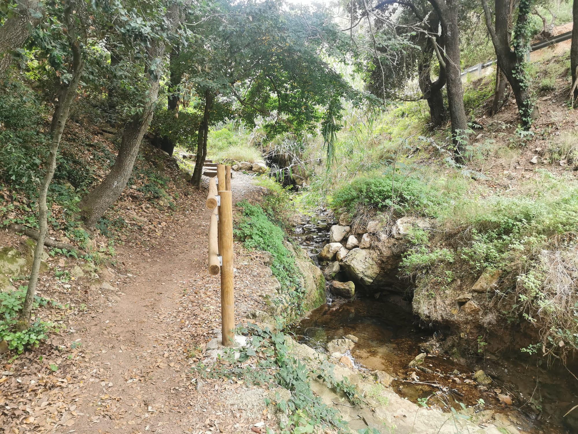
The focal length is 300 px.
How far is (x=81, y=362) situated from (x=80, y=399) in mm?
585

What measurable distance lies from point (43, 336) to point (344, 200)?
26.3 feet

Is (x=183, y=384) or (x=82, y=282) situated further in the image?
(x=82, y=282)

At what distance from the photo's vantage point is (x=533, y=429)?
4.23 m

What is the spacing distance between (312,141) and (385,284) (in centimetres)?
892

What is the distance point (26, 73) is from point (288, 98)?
269 inches

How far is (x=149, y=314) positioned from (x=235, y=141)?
1649cm

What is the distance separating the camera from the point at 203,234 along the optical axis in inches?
333

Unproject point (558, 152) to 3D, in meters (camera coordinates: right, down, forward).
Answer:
(7.17, -1.72, 8.08)

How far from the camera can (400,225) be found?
789cm

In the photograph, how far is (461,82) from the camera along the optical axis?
35.2 feet

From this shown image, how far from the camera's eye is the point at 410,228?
7523 mm

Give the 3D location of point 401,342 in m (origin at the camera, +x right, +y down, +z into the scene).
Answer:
(2.35, 2.60, 6.33)

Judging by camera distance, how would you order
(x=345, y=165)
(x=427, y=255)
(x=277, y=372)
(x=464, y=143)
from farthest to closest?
(x=345, y=165)
(x=464, y=143)
(x=427, y=255)
(x=277, y=372)

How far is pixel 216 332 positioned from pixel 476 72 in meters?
15.2

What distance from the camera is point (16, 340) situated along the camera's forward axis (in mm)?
3383

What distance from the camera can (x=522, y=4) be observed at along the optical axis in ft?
30.1

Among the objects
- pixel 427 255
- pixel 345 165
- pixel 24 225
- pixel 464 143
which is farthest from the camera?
pixel 345 165

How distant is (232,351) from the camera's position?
368 centimetres

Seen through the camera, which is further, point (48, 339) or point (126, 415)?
point (48, 339)

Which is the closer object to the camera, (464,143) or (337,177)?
(464,143)

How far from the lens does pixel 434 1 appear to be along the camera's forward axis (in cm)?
954

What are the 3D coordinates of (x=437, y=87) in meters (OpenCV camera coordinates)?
(5.65, -4.92, 11.55)
